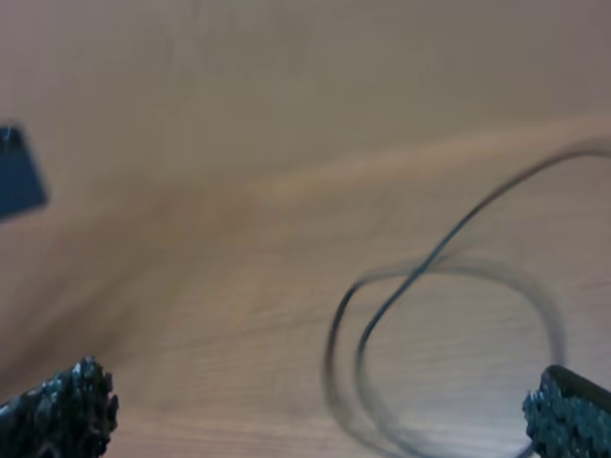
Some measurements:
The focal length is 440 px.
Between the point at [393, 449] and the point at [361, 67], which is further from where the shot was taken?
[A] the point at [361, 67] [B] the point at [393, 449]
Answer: A
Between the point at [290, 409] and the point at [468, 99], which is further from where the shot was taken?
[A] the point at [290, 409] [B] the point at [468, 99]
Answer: B
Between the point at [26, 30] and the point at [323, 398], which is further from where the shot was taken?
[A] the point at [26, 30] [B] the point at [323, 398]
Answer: A
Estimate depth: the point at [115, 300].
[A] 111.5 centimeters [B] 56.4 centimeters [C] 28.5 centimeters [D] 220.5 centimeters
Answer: B
